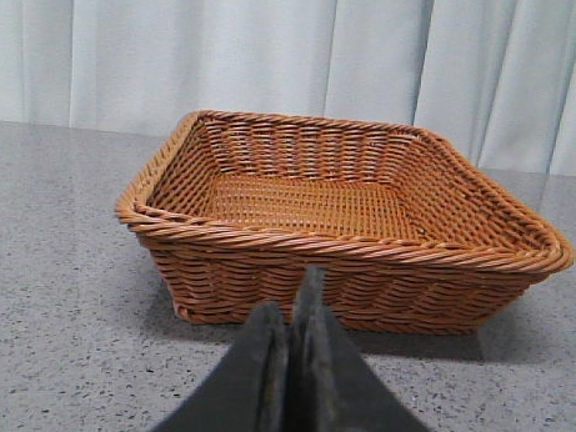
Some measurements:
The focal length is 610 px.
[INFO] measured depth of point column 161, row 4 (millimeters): 731
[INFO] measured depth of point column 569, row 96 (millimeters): 782
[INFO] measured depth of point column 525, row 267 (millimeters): 301
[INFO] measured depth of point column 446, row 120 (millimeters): 779
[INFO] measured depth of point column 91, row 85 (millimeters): 762
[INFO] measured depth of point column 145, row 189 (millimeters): 345
